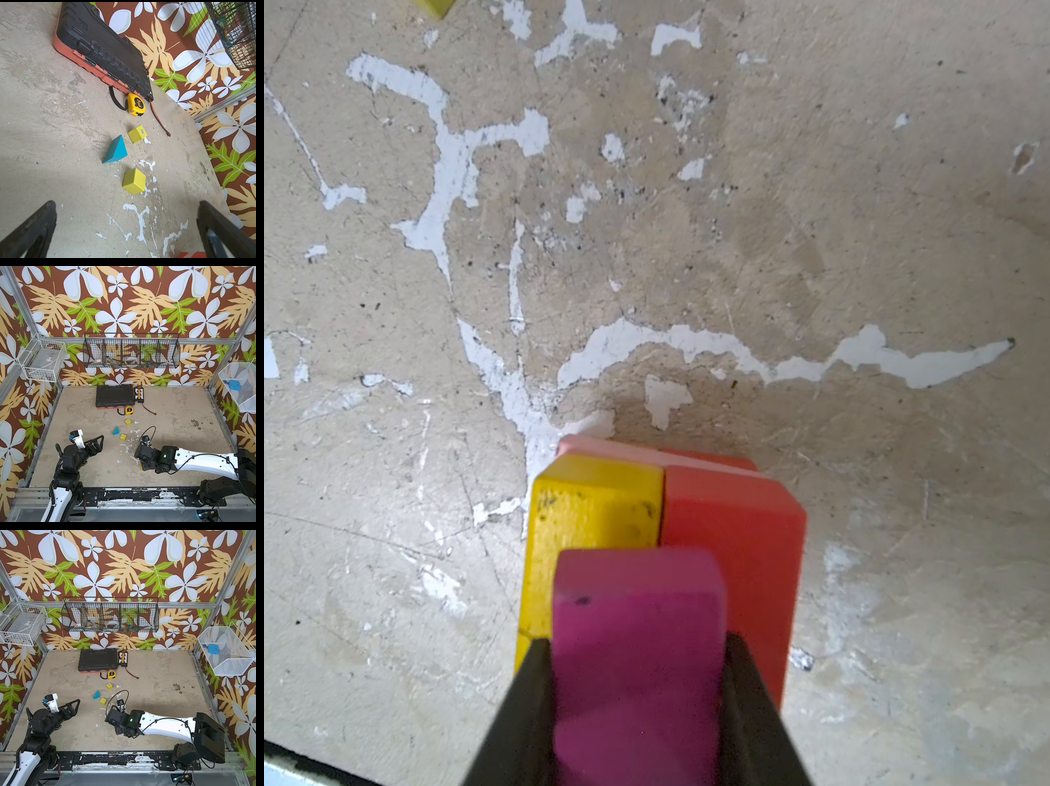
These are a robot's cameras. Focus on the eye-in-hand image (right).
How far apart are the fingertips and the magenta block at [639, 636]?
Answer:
0.021 metres
